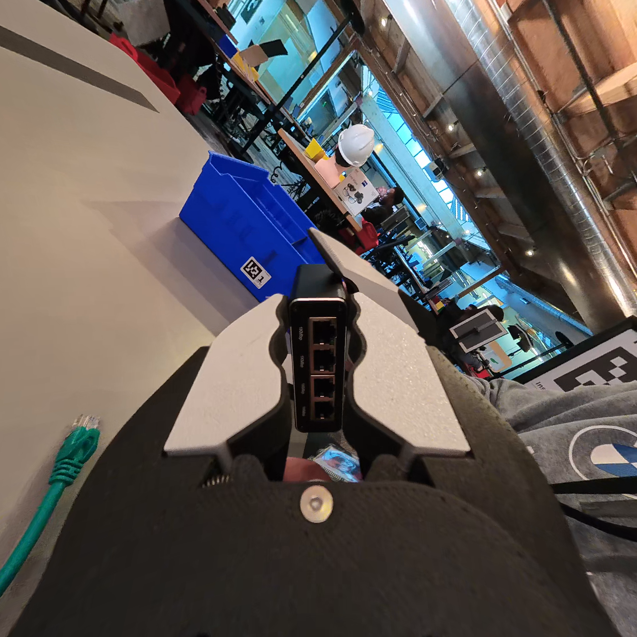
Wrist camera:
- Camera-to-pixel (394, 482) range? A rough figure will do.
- about 0.06 metres
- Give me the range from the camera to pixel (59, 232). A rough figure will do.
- about 0.23 metres
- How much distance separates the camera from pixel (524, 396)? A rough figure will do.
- about 0.37 metres
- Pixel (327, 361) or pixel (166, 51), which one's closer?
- pixel (327, 361)
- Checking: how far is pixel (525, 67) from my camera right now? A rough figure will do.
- about 2.77 metres
